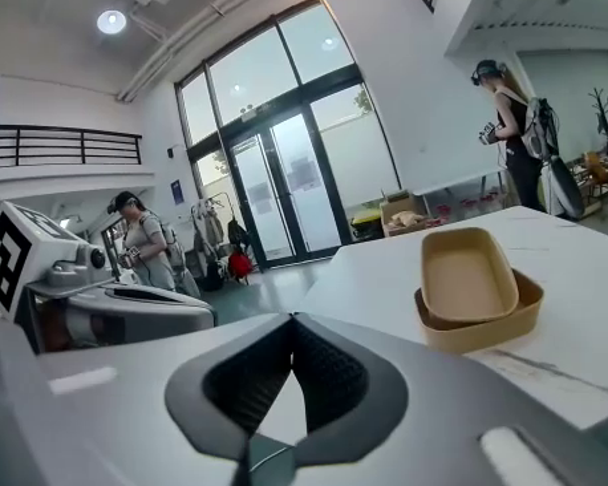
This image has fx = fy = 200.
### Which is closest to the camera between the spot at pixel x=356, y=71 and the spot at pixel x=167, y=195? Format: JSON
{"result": "spot at pixel x=356, y=71"}

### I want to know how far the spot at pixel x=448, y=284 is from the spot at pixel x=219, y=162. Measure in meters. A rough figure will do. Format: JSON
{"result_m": 3.7}

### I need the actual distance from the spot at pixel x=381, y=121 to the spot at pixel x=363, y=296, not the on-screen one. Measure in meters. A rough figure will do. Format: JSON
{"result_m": 2.6}

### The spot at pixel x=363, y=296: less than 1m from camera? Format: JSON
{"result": true}

